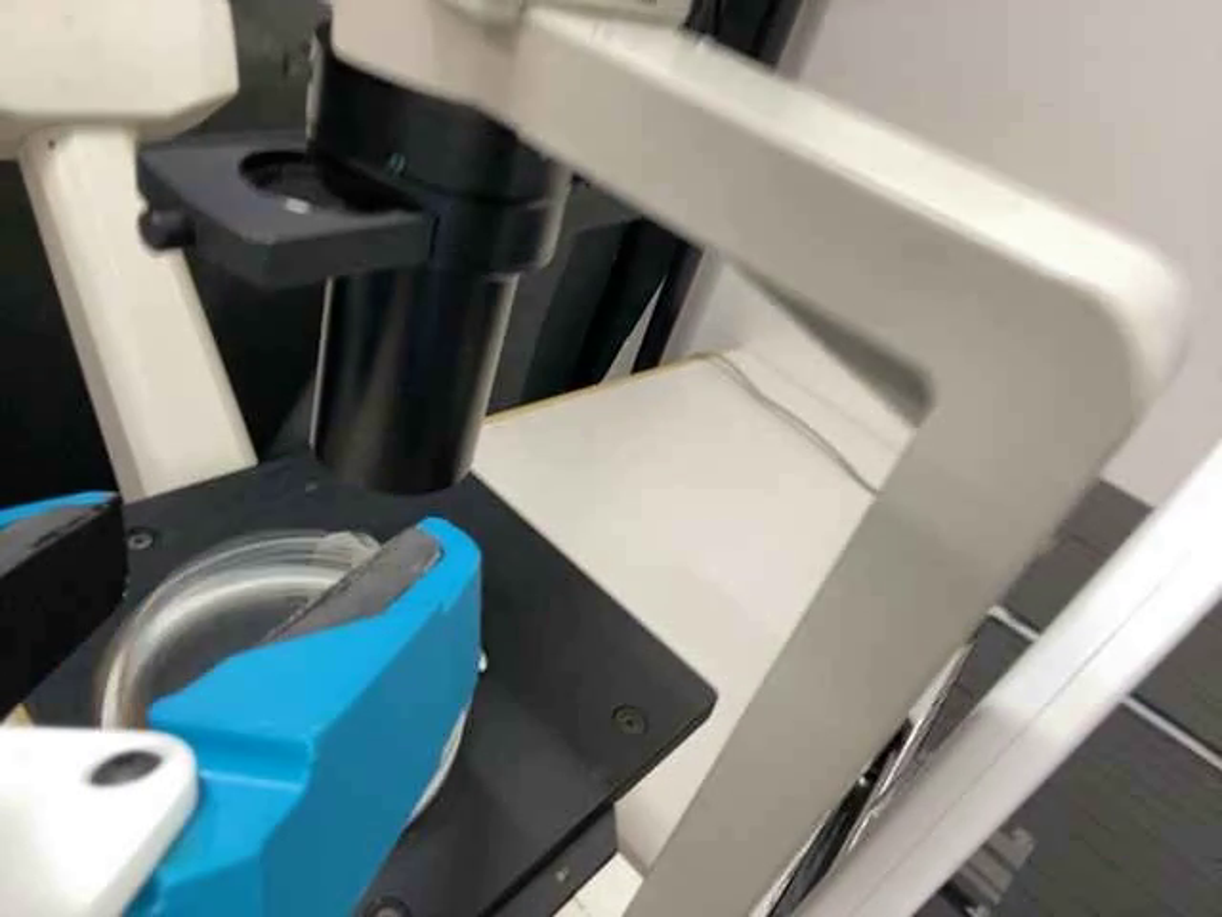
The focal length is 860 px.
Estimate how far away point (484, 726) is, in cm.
27.7
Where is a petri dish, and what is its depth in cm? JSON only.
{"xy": [212, 595], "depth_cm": 27.6}
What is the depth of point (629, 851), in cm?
46.9
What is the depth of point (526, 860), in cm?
24.7
